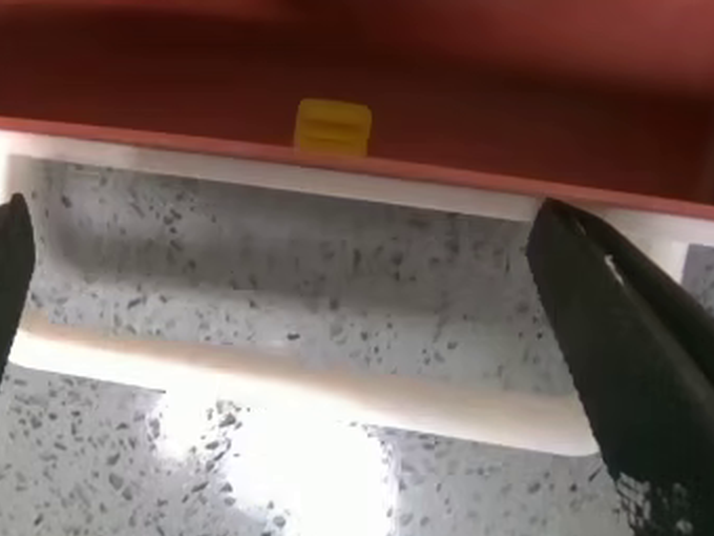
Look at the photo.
1. Work out how far the point at 206,188 is from the white handle at 360,394. In millimeters, please.
68
2. How far away does the white handle at 360,394 sit from the point where this was shot? In millimeters, please.
162
3. Less than 100 millimeters between the lens and the tabletop at 276,469?
no
4. Compare the point at 379,478 with the point at 257,114: which one is closer to the camera?
point at 257,114
5. If I'm looking through this camera, how far away is the point at 24,76? In millimeters, please.
166
6. Tell me how far into the scene the point at 376,482 sits, measured from the camera. In millimeters, please.
198
